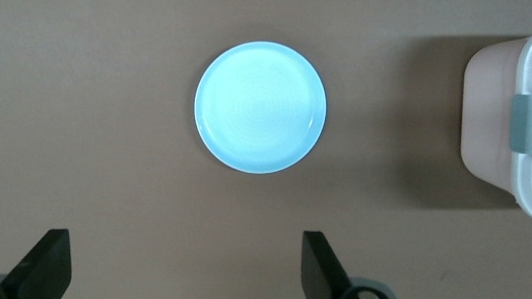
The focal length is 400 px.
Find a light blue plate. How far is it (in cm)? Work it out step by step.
Position in the image: (260, 107)
Opposite edges: (260, 42), (260, 173)
Size in pixels = 173 - 42 = 131 px
Real size ~ 18.6 cm
Depth = focal length * real size / size in pixels = 400 * 18.6 / 131 = 56.8 cm
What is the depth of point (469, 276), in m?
0.60
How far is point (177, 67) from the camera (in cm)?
56.6
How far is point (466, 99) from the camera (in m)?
0.56
